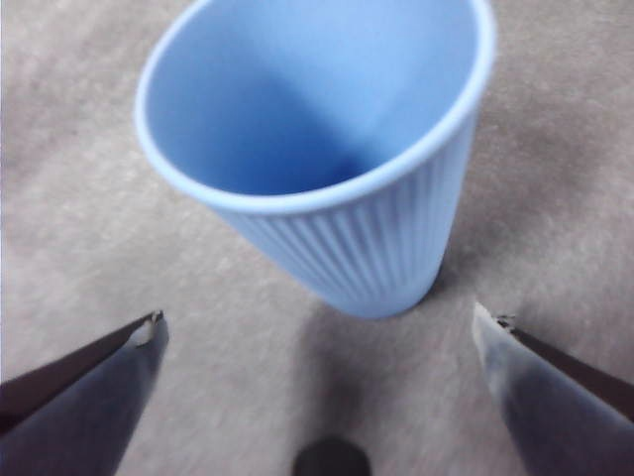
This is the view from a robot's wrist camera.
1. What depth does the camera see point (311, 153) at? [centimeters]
approximately 17.4cm
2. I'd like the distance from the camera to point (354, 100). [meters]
approximately 0.159m
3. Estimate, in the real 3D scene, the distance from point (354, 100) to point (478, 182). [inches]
approximately 2.8in
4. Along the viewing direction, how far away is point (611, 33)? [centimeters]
approximately 21.5cm
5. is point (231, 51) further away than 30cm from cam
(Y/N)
N
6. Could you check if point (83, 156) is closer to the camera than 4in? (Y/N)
N
